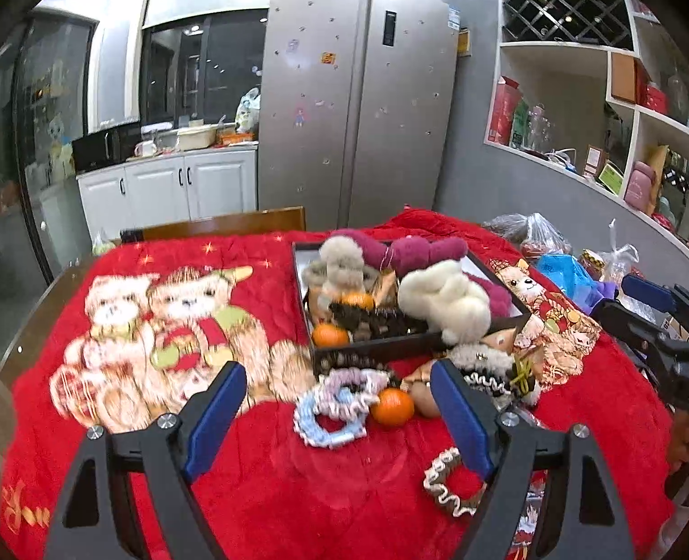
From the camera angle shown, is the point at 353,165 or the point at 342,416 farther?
the point at 353,165

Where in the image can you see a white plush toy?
[446,297]

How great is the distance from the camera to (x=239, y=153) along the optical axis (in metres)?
1.434

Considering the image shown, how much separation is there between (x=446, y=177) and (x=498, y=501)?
1.522 m

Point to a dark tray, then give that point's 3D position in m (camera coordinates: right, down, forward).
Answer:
(374, 344), at (0.029, 0.064, 0.269)

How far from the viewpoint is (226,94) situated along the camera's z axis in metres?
1.554

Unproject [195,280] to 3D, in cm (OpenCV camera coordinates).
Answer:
(-22.6, -0.1, 38.1)

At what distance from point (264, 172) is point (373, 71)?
68.3 centimetres

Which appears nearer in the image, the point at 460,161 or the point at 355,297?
the point at 355,297

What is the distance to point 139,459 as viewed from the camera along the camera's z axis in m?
0.052

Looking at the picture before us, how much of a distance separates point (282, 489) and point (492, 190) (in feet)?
4.087

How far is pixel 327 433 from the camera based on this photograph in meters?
0.211

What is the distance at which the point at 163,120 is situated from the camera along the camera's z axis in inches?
59.51

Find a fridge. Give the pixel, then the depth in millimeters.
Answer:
(356, 107), 1070 millimeters

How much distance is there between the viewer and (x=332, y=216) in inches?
53.75

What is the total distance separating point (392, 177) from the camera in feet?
4.254

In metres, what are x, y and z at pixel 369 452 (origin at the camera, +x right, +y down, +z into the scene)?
(0.022, 0.149, 0.207)

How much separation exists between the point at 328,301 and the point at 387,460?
0.604 feet

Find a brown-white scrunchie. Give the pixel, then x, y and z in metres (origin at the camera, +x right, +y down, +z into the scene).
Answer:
[450,487], at (0.093, 0.177, 0.177)

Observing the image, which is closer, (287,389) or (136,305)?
(287,389)

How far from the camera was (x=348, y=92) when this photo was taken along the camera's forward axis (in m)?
1.024
